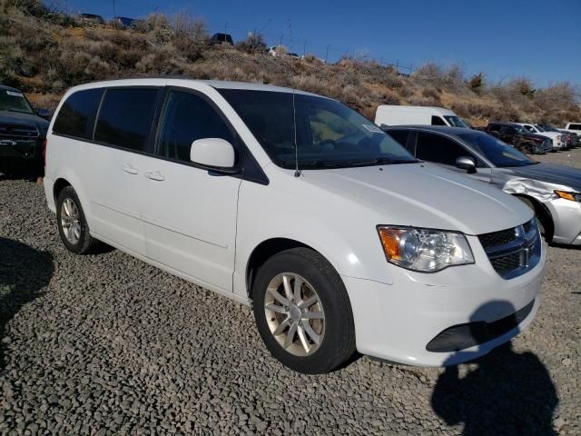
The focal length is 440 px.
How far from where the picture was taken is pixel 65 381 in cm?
258

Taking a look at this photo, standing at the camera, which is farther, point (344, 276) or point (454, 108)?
point (454, 108)

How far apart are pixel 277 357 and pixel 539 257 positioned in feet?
6.22

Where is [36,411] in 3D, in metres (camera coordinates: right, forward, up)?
(-1.34, 2.32, -1.02)

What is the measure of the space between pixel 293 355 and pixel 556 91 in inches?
2807

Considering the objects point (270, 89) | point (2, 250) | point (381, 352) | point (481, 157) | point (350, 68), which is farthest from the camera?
point (350, 68)

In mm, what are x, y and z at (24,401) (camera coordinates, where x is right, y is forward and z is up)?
(-1446, 2395, -996)

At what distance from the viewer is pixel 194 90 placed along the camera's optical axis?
11.1 ft

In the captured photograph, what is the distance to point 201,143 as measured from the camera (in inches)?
111

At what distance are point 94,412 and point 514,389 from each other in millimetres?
2478

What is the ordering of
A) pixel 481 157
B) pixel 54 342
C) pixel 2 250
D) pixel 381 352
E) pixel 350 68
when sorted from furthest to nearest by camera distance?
pixel 350 68, pixel 481 157, pixel 2 250, pixel 54 342, pixel 381 352

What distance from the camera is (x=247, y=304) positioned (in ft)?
10.0

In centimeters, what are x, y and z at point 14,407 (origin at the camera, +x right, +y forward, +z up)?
(-147, 234, -101)

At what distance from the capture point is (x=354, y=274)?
2.38 m

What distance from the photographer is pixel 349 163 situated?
3182 millimetres

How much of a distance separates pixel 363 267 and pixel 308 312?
20.6 inches

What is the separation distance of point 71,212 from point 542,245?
14.2ft

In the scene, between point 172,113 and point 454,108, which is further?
point 454,108

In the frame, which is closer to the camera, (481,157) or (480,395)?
(480,395)

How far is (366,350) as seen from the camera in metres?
2.45

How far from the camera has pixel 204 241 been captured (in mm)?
3129

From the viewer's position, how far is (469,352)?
2.45 meters

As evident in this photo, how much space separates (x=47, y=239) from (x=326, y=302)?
12.9 ft
